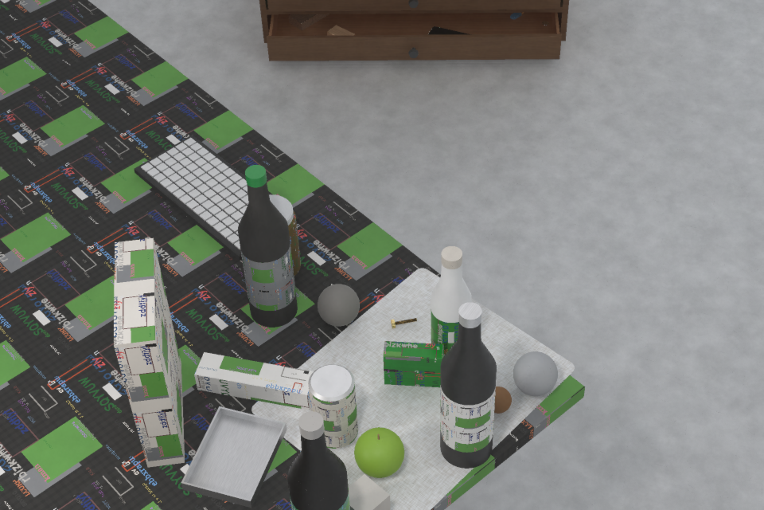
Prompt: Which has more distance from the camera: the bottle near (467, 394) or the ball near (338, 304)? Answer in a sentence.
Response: The ball is further.

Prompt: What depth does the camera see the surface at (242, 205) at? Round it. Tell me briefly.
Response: 2.3 meters from the camera.

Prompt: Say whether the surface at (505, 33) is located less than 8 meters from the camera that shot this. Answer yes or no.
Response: yes

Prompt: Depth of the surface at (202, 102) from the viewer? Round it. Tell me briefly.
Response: Estimated at 2.5 meters.

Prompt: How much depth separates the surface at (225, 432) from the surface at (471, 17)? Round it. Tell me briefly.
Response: Looks like 1.9 meters.

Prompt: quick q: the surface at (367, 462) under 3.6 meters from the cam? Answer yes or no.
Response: yes

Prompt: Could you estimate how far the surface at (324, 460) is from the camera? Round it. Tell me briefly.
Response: Somewhere near 1.6 meters.

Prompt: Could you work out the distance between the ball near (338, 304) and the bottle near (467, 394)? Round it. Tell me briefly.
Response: Roughly 0.3 meters.

